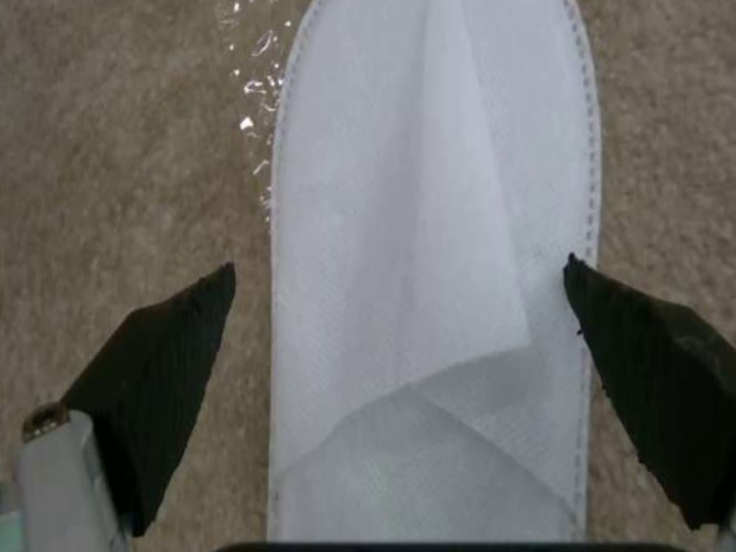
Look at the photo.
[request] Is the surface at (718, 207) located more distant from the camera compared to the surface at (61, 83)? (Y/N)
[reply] N
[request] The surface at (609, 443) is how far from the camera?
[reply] 12.1 cm
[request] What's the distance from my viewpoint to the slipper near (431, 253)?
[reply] 13.3 cm
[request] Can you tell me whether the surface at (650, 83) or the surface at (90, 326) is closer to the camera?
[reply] The surface at (650, 83)
